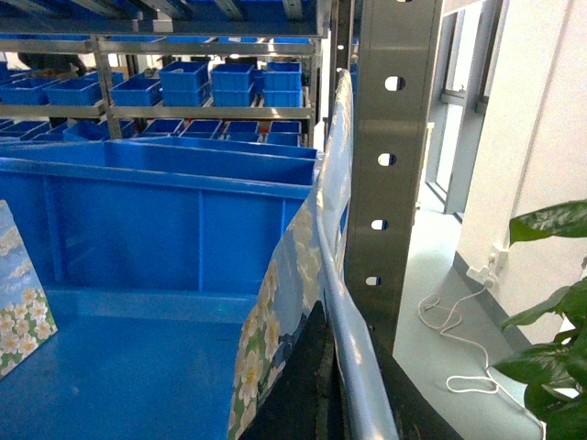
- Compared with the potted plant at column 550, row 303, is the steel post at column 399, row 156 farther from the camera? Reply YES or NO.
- NO
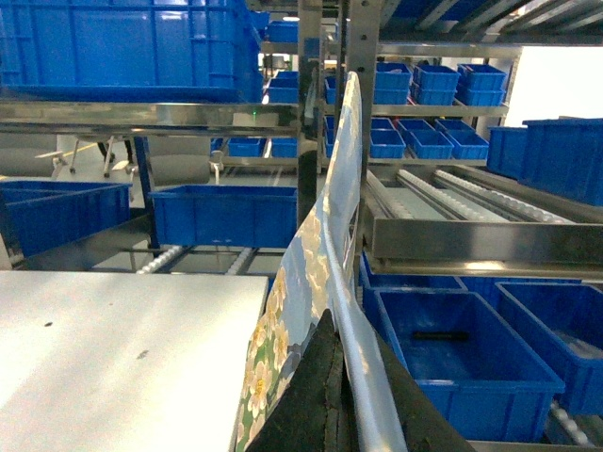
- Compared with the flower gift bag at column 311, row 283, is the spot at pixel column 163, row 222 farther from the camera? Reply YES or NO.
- YES
